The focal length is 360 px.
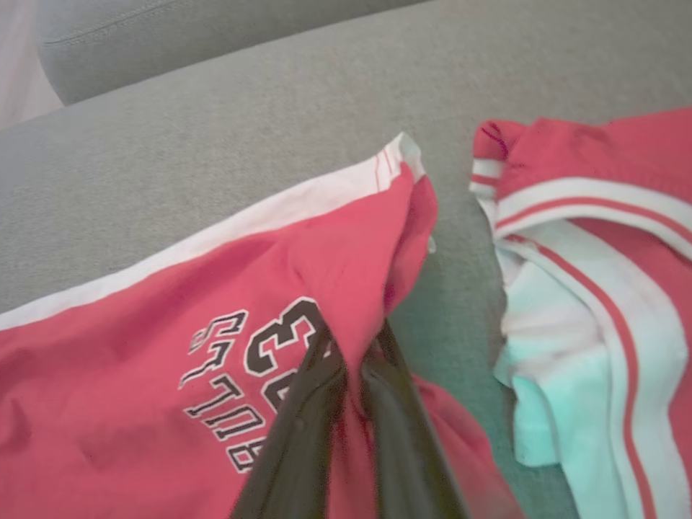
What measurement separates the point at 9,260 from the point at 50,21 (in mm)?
384

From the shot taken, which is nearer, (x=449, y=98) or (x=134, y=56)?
(x=449, y=98)

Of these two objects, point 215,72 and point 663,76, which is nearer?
point 663,76

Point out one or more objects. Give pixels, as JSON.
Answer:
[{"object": "red-white garment", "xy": [644, 303]}]

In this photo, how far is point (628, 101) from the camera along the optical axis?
0.567ft

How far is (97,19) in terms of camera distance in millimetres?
398

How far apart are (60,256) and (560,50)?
1.001 ft

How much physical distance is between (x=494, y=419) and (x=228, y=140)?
7.92 inches

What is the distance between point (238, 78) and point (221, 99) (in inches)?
0.81

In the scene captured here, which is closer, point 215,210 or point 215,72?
point 215,210

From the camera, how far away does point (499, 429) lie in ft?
0.419

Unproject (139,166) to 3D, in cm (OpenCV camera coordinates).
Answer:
(-12.8, -5.8, 22.4)

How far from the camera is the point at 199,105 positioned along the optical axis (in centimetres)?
23.8

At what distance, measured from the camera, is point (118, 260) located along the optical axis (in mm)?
195

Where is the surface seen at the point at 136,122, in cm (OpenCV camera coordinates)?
(-14.2, -9.3, 24.7)

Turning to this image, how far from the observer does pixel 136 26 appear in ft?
1.286

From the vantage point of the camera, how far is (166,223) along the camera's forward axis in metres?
0.198

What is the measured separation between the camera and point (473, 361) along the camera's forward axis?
0.139 m
